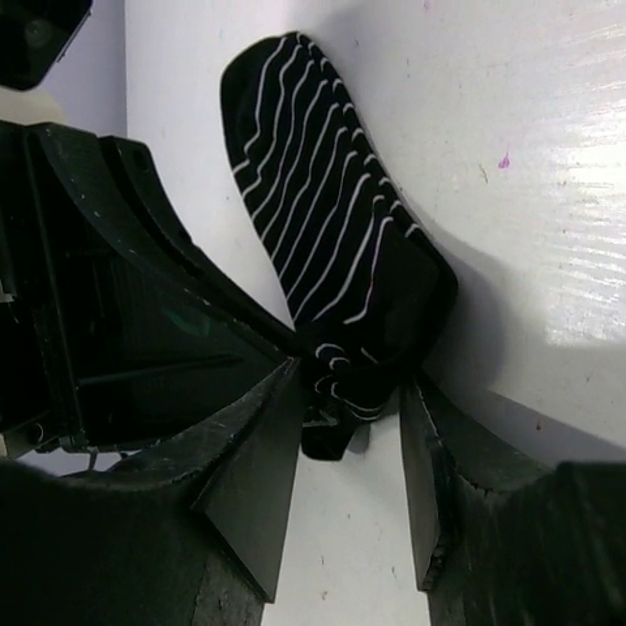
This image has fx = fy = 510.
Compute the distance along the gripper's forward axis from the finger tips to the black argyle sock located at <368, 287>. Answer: approx. 2.6 centimeters
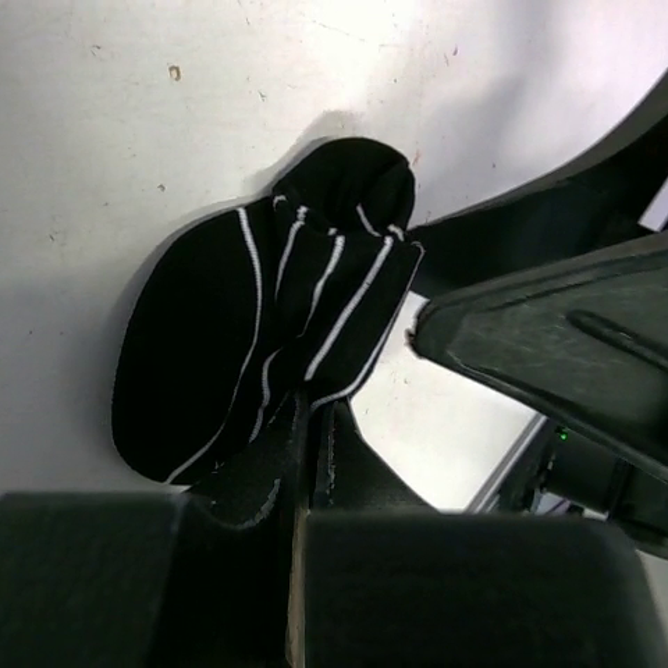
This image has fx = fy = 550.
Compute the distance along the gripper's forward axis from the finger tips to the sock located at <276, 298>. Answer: approx. 1.5 centimeters
